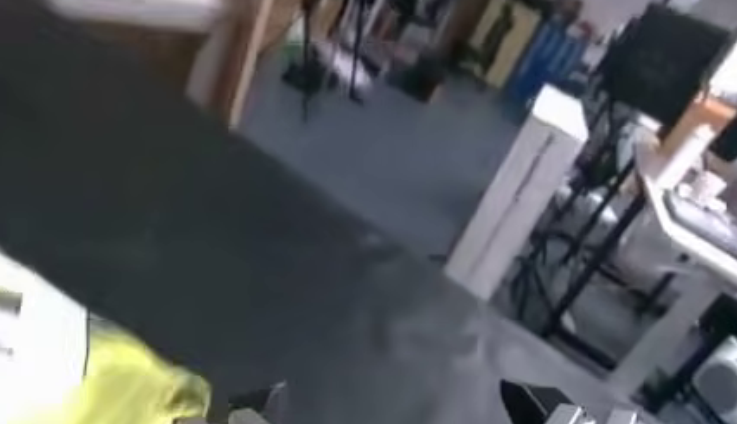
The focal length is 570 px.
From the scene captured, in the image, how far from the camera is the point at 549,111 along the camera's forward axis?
1162mm

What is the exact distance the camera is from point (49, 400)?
222 mm

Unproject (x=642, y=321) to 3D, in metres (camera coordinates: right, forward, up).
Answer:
(1.407, 2.871, -0.560)

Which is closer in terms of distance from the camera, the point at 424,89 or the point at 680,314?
the point at 680,314

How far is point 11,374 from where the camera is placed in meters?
0.224

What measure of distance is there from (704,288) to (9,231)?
1.305 metres

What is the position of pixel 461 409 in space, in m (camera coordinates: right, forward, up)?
(0.062, 0.374, -0.133)

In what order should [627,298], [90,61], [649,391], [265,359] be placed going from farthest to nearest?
[627,298], [649,391], [90,61], [265,359]

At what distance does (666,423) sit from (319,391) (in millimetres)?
2221

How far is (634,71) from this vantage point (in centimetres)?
194.6

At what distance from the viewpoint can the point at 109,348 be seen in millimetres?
249

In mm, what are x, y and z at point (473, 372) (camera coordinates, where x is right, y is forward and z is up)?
(78, 416, -120)

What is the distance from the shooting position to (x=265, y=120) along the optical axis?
9.948ft

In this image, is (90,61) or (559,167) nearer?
(90,61)

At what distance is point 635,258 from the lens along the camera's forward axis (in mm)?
3283

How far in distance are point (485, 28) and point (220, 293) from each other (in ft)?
22.129

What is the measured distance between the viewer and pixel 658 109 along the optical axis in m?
1.878

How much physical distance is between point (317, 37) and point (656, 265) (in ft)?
9.398

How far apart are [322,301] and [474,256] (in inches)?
31.20

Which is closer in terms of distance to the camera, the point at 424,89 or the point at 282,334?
the point at 282,334

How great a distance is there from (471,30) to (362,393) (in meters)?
6.789

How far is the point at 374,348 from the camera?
392mm

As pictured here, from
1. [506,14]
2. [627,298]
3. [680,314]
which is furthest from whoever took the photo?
[506,14]
